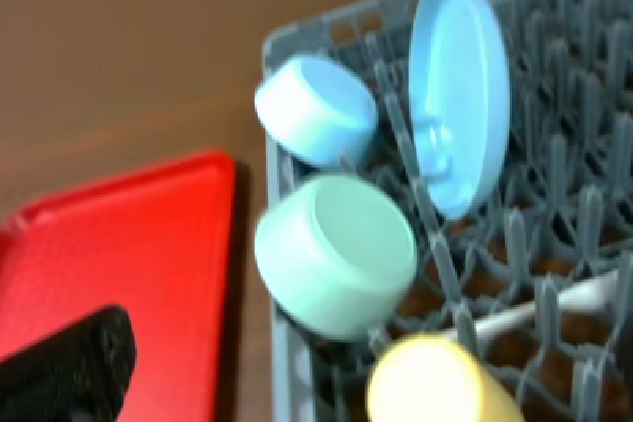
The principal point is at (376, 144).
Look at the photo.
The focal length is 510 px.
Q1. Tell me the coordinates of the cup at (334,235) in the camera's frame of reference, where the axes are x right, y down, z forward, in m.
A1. (-0.027, 0.058, 0.330)

